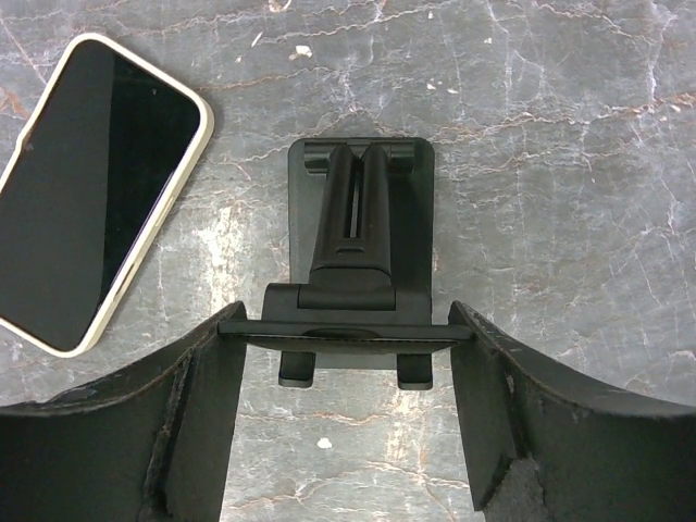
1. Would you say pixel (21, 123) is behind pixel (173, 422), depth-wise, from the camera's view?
yes
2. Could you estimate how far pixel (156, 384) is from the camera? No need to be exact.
82 mm
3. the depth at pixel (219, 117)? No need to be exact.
211 mm
